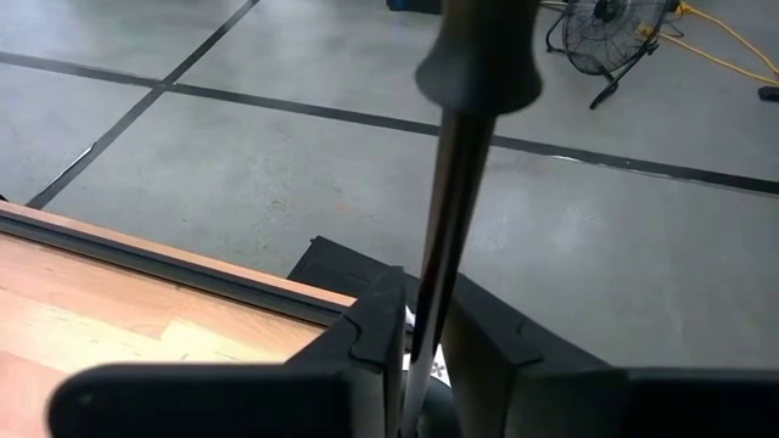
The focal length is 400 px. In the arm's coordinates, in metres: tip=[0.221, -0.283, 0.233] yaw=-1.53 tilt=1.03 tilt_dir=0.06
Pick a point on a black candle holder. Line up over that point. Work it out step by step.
Black candle holder: at (457, 170)
Going straight down, the gripper lands: below the picture
Offset right in the picture ≈ 0.003 m
Offset up in the picture ≈ -0.012 m (measured parallel to the ground, though from here the point appears above the landing spot)
Picture right, in the arm's axes = (cos(yaw), sin(yaw)) = (cos(-1.53), sin(-1.53)) = (0.041, -0.999)
Picture up, in the arm's axes = (-sin(yaw), cos(yaw)) = (0.999, 0.041)
Move = offset right × picture right + offset up × picture up = 0.003 × (0.041, -0.999) + (-0.012) × (0.999, 0.041) = (-0.012, -0.003) m
New position = tip + move = (0.221, -0.283) + (-0.012, -0.003) = (0.209, -0.286) m
Distance to move = √((-0.012)² + (-0.003)²) = 0.012 m
Already lined up (within 0.02 m)? 0.012 < 0.02, so yes
